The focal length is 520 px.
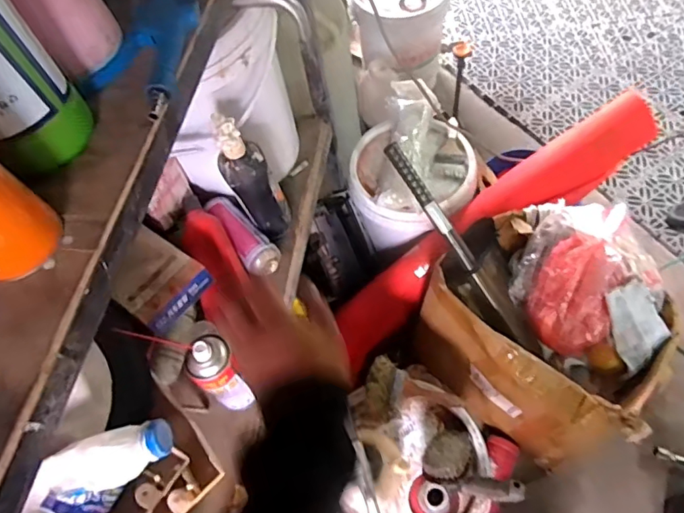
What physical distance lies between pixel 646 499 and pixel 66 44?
136.5 cm

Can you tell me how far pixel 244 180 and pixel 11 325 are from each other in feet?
1.526

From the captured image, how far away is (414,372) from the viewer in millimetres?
1285

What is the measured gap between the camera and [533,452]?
1.170 m

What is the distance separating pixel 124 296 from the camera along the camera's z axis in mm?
782

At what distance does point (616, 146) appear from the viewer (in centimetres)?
110.0

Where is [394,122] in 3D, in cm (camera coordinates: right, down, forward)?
(12.9, -32.6, 124.9)

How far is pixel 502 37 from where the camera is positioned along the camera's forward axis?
1904mm

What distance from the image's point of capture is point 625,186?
5.034 feet

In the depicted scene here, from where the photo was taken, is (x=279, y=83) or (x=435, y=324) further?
(x=435, y=324)

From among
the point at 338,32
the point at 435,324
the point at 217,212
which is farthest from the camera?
the point at 338,32

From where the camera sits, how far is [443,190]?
1180mm

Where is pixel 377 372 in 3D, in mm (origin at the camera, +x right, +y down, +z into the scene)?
(65, 211, 960)

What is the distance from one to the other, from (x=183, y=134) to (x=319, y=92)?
1.133 feet

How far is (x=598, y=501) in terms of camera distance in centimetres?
116.2

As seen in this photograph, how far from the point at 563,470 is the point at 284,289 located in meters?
0.787

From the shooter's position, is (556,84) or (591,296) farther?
(556,84)

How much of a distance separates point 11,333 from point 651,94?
193.6 centimetres

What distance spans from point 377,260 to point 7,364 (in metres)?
1.088

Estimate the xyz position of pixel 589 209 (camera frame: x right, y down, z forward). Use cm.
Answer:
(47.0, -9.0, 97.1)

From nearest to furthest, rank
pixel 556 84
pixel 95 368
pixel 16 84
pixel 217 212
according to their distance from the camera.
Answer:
pixel 16 84 < pixel 95 368 < pixel 217 212 < pixel 556 84

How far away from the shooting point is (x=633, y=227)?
1.475 meters

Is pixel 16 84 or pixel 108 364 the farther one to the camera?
pixel 108 364
